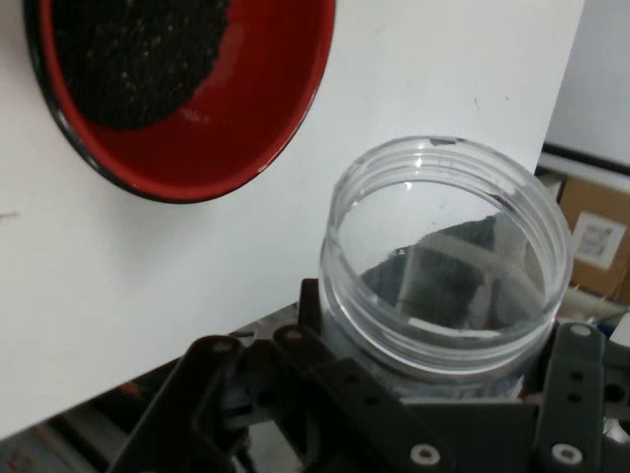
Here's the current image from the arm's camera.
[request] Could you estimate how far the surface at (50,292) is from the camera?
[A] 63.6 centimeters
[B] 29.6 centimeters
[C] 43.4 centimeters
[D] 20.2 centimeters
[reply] [B] 29.6 centimeters
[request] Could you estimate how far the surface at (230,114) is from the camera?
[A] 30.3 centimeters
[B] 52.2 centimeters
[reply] [A] 30.3 centimeters
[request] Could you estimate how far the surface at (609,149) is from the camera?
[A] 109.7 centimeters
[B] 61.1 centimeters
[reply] [A] 109.7 centimeters
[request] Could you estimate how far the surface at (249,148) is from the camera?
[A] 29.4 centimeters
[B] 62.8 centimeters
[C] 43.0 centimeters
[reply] [A] 29.4 centimeters
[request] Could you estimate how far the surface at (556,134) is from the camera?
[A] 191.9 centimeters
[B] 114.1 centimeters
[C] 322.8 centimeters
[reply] [B] 114.1 centimeters
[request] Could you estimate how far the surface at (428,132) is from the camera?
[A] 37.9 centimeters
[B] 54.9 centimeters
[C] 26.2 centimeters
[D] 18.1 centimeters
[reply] [B] 54.9 centimeters
